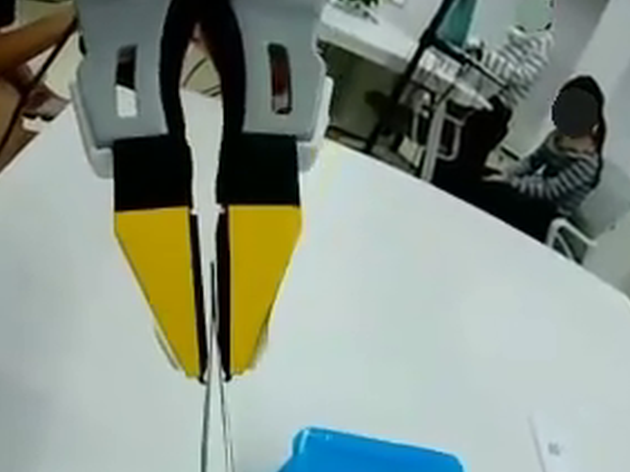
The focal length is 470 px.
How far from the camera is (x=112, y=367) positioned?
0.277m

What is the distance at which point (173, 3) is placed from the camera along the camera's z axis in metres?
0.137

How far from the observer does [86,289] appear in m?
0.316

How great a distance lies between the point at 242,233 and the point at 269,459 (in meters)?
0.208

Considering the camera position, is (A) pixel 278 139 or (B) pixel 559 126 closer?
(A) pixel 278 139

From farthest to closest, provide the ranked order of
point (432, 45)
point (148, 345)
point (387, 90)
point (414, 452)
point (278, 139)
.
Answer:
point (387, 90), point (432, 45), point (148, 345), point (414, 452), point (278, 139)

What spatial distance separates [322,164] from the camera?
26.09 inches

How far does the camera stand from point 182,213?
121 mm

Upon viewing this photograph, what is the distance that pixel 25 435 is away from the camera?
21.2 cm

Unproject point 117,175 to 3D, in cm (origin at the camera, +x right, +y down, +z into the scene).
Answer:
(-5.3, -1.8, 12.0)

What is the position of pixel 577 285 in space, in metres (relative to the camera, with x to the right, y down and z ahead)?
(0.511, 0.076, 0.806)

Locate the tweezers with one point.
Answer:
(215,432)

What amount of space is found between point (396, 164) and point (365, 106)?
1.422ft

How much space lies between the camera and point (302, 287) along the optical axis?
16.90 inches

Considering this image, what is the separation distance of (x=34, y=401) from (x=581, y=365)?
65.4 centimetres

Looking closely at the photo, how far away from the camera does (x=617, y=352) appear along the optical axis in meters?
0.680

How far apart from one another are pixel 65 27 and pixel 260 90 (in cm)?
68.4

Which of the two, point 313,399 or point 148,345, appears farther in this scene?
point 313,399
